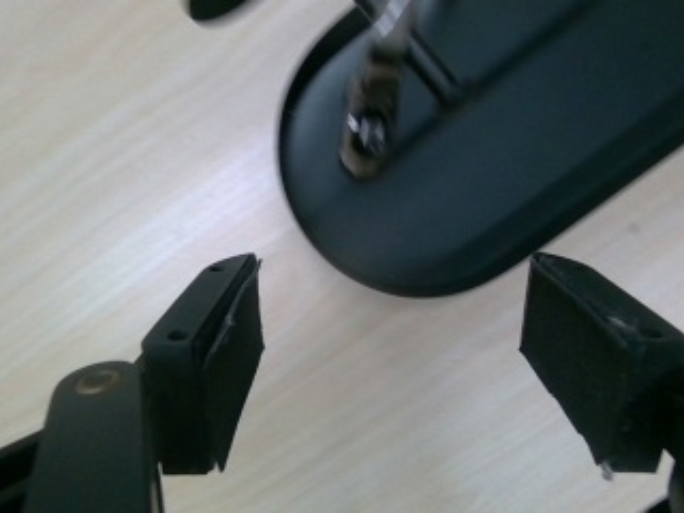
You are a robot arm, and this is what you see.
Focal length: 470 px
Estimate depth: the spot at (176, 266).
Answer: 266mm
If you stretched a string from the tray at (537, 161) straight to the spot at (184, 261), how long would it be?
Answer: 207mm
Which is farther away in this picture, the spot at (197, 405) or the spot at (432, 22)?
Answer: The spot at (432, 22)
i need the depth for the tray at (537, 161)
Answer: 258mm
Is the camera more than 160mm away from the spot at (50, 234)?
Answer: Yep
